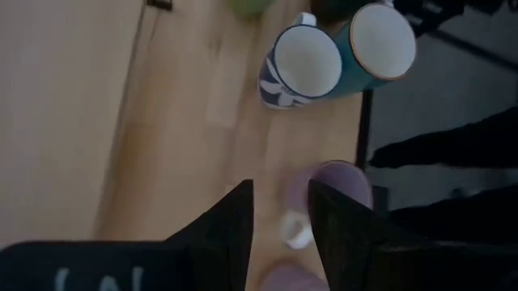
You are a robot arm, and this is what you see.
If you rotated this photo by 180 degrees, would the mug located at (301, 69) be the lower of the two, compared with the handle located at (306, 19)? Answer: No
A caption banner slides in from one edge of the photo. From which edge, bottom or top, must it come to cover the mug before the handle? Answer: Bottom
